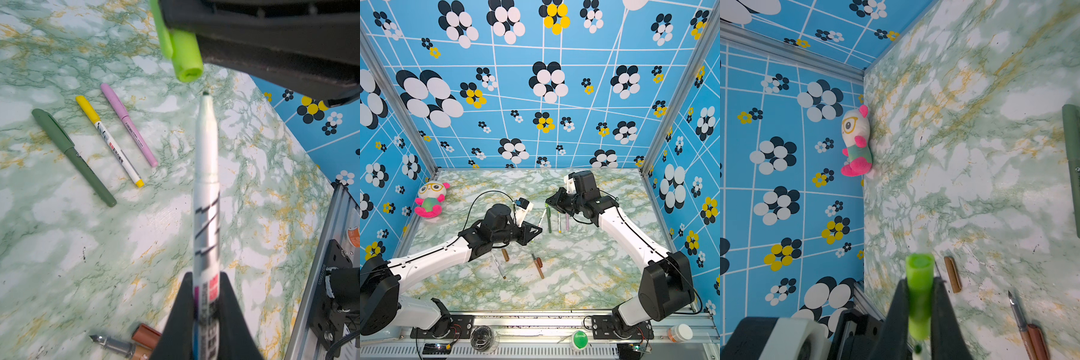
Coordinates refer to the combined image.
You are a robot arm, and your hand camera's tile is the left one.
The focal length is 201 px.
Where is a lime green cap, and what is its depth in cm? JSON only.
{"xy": [184, 53], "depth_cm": 7.2}
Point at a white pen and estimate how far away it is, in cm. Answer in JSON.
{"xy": [206, 186], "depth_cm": 7.0}
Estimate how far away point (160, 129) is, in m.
0.331
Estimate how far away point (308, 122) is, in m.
0.595
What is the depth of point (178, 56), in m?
0.072
